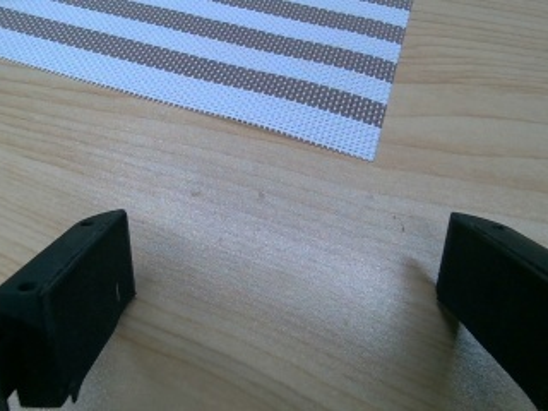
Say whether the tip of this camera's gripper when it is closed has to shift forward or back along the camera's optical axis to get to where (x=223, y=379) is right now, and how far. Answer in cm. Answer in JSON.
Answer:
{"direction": "back", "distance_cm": 2.2}

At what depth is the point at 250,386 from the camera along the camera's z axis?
0.298ft

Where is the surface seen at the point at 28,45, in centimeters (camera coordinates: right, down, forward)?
(-9.8, -6.4, 14.2)

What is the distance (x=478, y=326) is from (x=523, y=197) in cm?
6.2

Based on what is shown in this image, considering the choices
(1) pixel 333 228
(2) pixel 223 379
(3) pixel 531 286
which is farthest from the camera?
(1) pixel 333 228

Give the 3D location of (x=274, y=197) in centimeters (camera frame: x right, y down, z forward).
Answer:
(0.0, -0.2, 11.6)

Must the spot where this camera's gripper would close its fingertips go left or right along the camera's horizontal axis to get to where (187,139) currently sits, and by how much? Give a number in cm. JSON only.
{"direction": "left", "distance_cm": 3.2}

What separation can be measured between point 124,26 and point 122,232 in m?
0.11

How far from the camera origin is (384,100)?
0.449 ft

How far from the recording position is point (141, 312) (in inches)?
3.83

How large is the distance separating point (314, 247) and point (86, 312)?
0.06m

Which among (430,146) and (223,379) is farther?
(430,146)

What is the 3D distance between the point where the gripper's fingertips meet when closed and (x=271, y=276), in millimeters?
16

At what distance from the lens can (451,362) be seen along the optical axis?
0.10m

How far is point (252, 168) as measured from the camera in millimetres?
120

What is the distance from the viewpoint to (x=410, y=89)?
0.460ft

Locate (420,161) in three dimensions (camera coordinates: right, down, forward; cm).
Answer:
(4.8, -1.4, 12.5)

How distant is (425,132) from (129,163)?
101 mm

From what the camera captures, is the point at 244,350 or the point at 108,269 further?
the point at 244,350

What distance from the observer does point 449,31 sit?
15.7 centimetres

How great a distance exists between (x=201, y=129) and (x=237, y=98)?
0.060ft

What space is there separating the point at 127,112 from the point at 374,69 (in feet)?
0.30

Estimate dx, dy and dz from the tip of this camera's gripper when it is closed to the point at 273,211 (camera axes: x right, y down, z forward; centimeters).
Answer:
(-0.3, -0.5, 0.1)

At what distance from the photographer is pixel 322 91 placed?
13.7 centimetres

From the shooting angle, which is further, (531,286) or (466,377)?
(466,377)

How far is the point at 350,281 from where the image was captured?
0.10 metres

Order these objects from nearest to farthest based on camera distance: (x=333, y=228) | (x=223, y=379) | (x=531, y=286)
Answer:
(x=531, y=286) < (x=223, y=379) < (x=333, y=228)
